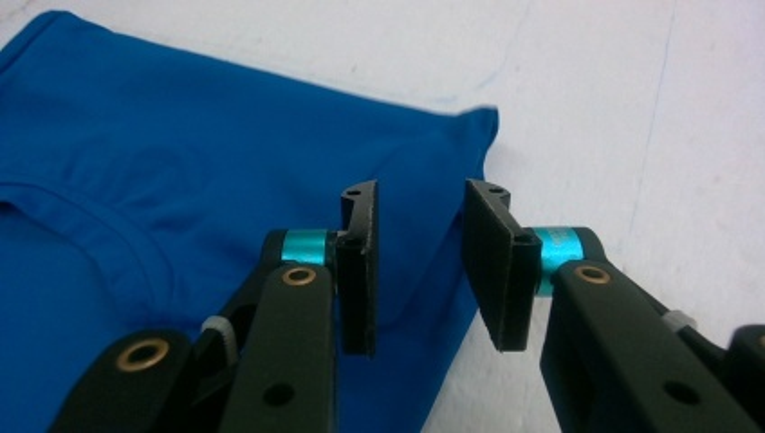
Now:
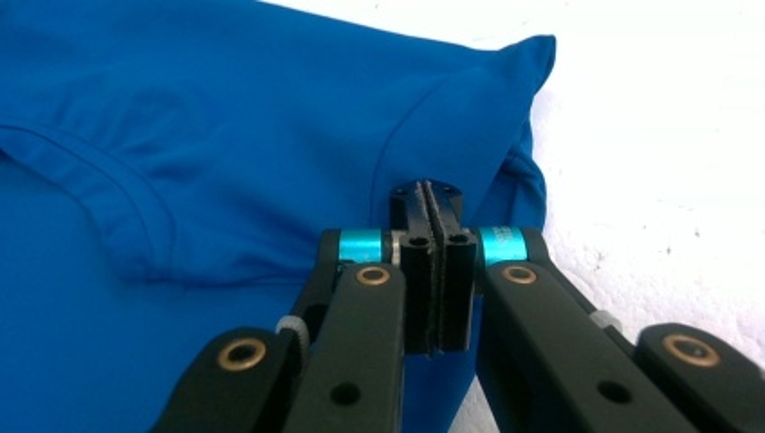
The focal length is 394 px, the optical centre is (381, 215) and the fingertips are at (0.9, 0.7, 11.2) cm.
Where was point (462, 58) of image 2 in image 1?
[424, 123]
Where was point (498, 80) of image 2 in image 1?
[451, 143]
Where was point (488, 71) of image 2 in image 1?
[443, 135]
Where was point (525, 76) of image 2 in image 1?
[473, 141]
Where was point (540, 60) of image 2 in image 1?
[485, 128]
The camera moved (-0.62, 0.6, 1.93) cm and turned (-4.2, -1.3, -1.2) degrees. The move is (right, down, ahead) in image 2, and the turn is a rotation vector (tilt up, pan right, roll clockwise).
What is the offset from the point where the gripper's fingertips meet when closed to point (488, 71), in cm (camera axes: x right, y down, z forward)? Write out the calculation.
Same point in image 1: (443, 135)
Lens distortion: small
Corrected for the turn = (443, 135) rotated by (4.2, 1.3, 1.2) degrees = (455, 105)
Disparity in y = 105 - 71 = 34 px
Pixels from centre = 105 - 215 = -110 px
Depth = (focal length × move down - pixels from centre × move ahead) / disparity = (394 × 0.6 - (-110) × 1.93) / 34 = (236.4 - (-212.3)) / 34 = 448.7 / 34 = 13.2 cm
Right of the camera = (x - centre x) × depth / focal length = (488 - 381) × 13.2 / 394 = 3.6 cm
Down from the camera = (y - centre y) × depth / focal length = (71 - 215) × 13.2 / 394 = -4.8 cm
From the fingertips = (right, down, depth) - fingertips = (3.6, -4.8, 13.2) - (0.9, 0.7, 11.2) = (2.7, -5.5, 2.0) cm
Would the fingertips close on that exact spot? no
